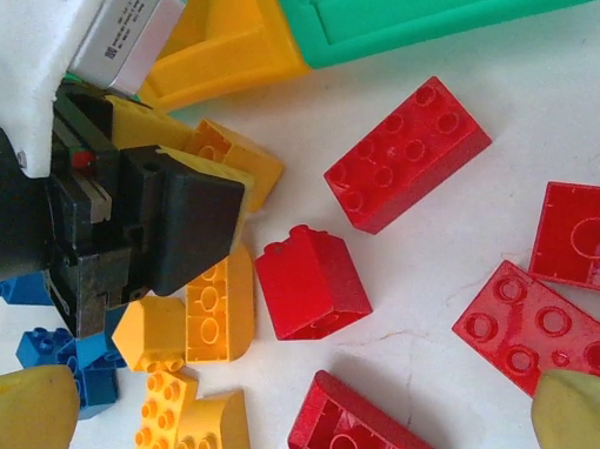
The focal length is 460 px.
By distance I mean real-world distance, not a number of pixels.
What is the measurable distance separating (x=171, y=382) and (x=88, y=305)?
0.12m

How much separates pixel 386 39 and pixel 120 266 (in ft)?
0.44

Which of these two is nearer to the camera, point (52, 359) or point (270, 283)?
point (270, 283)

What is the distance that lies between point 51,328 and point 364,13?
339 millimetres

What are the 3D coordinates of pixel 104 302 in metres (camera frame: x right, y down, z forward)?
(-0.070, 0.028, 0.164)

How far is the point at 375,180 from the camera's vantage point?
19.1cm

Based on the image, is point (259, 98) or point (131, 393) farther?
point (131, 393)

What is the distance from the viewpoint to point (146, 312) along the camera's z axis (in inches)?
9.99

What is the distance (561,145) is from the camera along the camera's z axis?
170 millimetres

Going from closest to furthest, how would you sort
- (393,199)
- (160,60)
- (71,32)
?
1. (71,32)
2. (393,199)
3. (160,60)

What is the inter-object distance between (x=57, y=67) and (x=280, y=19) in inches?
4.00

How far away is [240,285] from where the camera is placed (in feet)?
0.78

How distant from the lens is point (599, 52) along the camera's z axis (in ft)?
0.55

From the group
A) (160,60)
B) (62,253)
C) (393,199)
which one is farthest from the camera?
(160,60)

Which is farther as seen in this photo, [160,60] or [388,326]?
[160,60]

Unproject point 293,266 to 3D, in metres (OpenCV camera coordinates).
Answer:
(-0.003, 0.018, 0.195)

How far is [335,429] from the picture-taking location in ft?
0.60

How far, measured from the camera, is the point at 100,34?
0.14 meters

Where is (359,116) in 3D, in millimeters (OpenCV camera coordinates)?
(29, -53, 227)

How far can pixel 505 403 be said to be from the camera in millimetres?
166

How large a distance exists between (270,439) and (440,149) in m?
0.16

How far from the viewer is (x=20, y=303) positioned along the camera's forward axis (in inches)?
13.69

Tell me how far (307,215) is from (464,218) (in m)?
0.08
